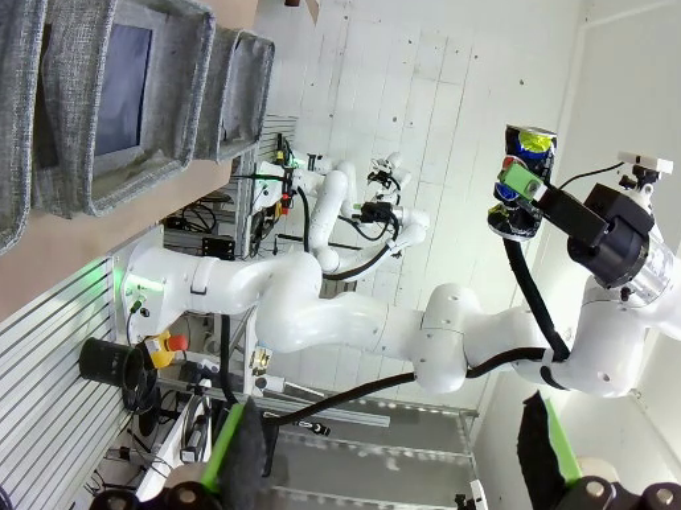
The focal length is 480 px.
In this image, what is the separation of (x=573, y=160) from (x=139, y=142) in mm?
3208

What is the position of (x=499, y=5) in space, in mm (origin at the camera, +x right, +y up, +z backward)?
(1150, 1875, -3109)

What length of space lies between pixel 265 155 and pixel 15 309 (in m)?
1.78

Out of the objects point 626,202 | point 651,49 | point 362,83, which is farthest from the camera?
point 362,83

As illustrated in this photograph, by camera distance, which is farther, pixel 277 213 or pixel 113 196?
pixel 277 213

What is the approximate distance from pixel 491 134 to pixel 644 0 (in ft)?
5.10

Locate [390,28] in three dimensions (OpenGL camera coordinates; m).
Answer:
(0.351, 1.671, -3.251)

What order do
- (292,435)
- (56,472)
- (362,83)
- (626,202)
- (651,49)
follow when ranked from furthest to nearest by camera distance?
(292,435) → (362,83) → (651,49) → (56,472) → (626,202)

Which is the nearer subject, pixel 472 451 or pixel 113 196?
pixel 113 196

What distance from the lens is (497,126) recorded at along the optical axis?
11.144 feet

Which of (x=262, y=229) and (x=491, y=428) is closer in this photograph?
(x=262, y=229)

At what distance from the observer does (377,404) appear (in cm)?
424.1

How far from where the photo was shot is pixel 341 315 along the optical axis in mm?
888

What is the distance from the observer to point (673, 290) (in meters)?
0.45

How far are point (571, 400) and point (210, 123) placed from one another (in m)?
2.61

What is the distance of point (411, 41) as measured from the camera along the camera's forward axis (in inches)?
128.62

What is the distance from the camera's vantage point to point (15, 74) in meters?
0.26

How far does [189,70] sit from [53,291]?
39.8 cm

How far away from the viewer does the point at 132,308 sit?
2.946ft

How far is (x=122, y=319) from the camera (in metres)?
0.90

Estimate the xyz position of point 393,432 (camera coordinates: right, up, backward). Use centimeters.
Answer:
(44.8, -152.7, -391.6)

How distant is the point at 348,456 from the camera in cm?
359.2

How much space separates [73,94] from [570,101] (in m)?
3.63
